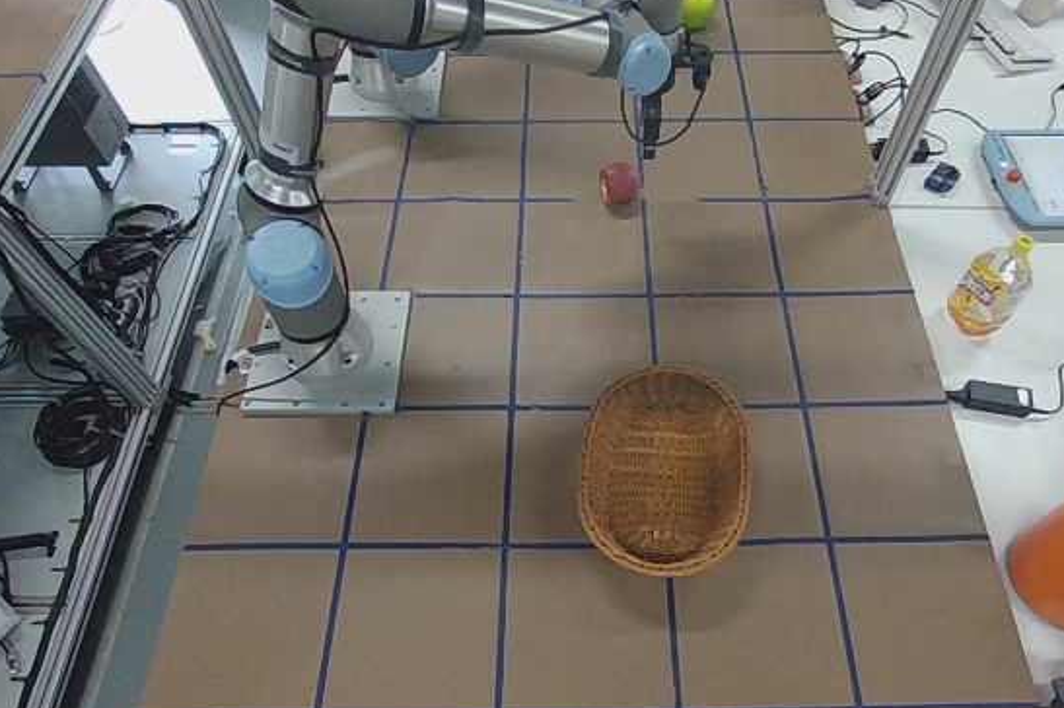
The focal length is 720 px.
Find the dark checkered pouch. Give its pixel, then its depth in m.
(942, 177), 1.517 m
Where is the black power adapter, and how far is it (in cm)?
(1014, 401), 125.3 cm
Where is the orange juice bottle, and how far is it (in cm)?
(993, 283), 124.0 cm
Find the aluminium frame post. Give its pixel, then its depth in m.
(950, 26), 1.104 m
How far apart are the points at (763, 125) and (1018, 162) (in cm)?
54.8
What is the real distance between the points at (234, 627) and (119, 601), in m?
1.119
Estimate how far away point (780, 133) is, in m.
1.518
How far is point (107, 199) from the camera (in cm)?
233.4
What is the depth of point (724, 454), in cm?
109.1
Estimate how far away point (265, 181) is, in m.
1.057
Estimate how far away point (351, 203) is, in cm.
141.0
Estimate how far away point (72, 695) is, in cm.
173.5
